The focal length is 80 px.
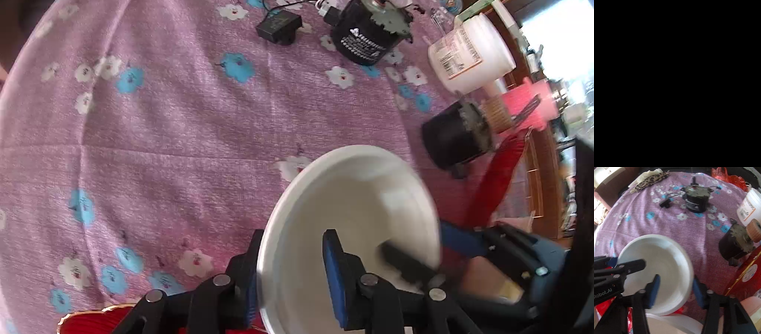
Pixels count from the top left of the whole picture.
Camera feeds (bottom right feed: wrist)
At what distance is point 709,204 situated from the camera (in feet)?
0.58

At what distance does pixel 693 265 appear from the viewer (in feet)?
0.47

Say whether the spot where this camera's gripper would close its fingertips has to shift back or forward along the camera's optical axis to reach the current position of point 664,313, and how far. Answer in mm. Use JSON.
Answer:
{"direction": "back", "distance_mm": 48}

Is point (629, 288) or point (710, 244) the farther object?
point (710, 244)

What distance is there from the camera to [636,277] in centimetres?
12.7

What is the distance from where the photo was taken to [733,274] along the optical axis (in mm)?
130

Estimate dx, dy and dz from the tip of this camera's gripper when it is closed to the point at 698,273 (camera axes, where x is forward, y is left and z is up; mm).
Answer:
(13, -43, 2)

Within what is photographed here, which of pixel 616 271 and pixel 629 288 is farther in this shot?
pixel 629 288

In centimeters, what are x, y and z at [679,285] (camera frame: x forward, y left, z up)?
(11.7, -0.3, -5.6)

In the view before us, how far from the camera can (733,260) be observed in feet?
0.38

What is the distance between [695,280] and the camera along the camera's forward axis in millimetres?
96

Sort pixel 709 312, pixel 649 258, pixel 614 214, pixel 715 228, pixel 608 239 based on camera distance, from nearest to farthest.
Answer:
pixel 709 312, pixel 649 258, pixel 715 228, pixel 608 239, pixel 614 214

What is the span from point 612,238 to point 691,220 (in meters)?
0.24

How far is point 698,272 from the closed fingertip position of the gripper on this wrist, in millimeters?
44

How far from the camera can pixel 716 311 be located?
0.140 ft

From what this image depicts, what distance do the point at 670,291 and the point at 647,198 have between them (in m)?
0.28

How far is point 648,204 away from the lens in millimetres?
204

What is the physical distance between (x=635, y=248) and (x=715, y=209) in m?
0.21

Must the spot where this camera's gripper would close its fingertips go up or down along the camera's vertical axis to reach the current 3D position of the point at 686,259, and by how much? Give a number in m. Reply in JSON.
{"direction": "up", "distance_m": 0.032}

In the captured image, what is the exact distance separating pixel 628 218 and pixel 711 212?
0.793ft

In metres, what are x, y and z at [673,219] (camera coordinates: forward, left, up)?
(0.178, 0.009, 0.075)

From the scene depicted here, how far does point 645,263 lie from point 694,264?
8.9 cm

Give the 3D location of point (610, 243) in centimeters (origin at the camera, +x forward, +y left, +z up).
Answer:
(18.2, 20.7, 2.8)

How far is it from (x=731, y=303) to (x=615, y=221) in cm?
34.9

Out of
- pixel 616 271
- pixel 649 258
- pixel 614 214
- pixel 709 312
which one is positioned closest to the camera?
pixel 709 312

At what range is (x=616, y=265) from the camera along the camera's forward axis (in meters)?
0.09

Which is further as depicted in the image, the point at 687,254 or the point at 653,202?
the point at 653,202
